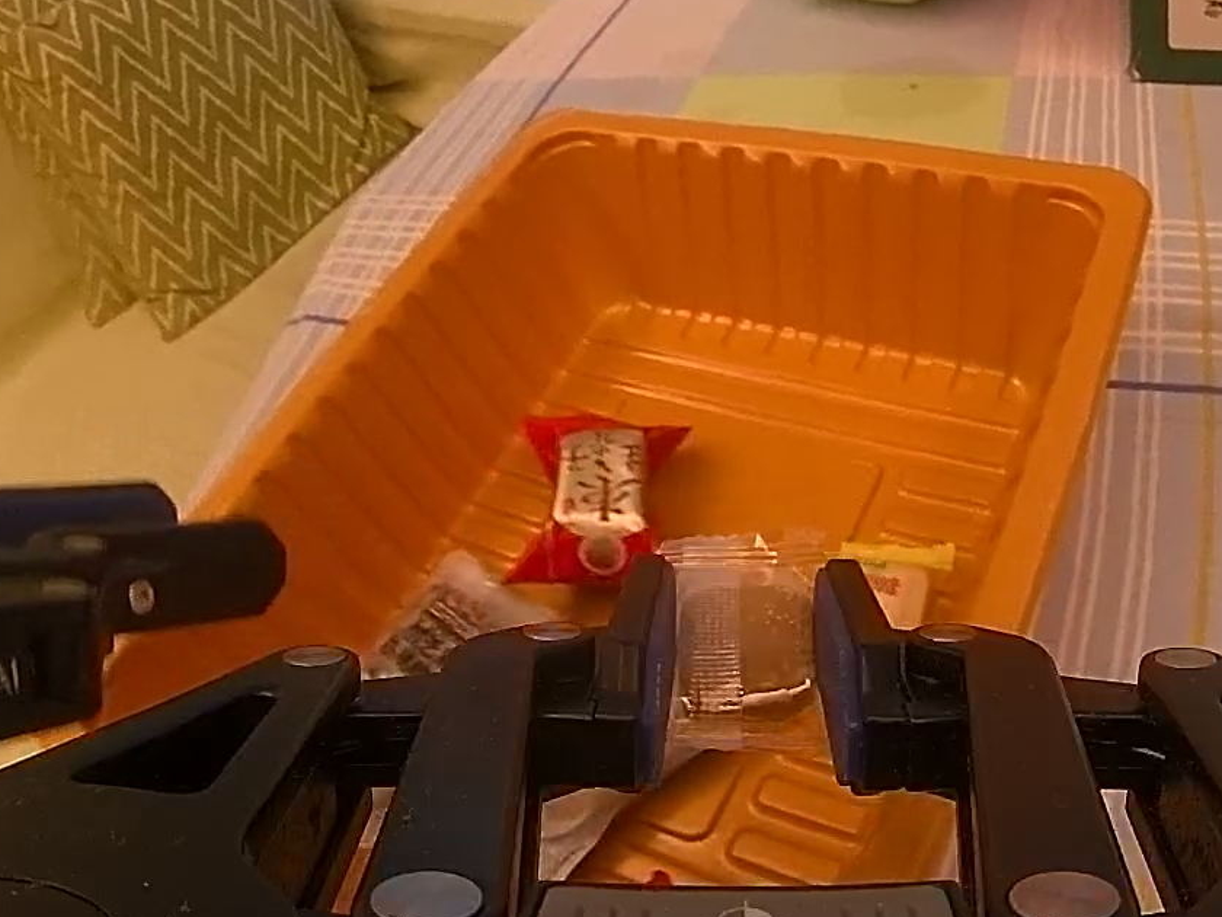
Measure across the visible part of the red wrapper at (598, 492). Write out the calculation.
Actual size ≈ 4.9 cm
Opposite edges: (589, 584), (607, 417)
Size in pixels = √((607 - 589)² + (584 - 417)²) = 168 px
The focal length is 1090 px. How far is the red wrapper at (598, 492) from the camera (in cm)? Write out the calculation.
Depth = focal length · actual size / size in pixels = 1090 · 4.9 / 168 = 31.8 cm
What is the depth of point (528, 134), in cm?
38.0
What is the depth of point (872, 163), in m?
0.332
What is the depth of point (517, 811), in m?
0.067
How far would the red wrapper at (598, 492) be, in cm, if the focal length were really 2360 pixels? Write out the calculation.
Depth = focal length · actual size / size in pixels = 2360 · 4.9 / 168 = 68.8 cm
